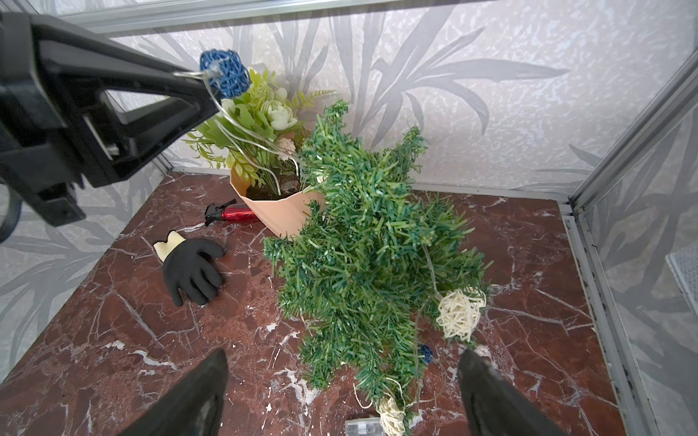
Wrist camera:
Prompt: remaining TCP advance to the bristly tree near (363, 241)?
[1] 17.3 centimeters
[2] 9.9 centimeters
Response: 2

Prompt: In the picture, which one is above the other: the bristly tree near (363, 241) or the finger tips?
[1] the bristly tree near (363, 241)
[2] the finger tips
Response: 1

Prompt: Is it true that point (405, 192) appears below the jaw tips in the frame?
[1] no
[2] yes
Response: 1

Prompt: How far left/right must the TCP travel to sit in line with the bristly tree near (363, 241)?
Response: 1.6 centimeters to the right

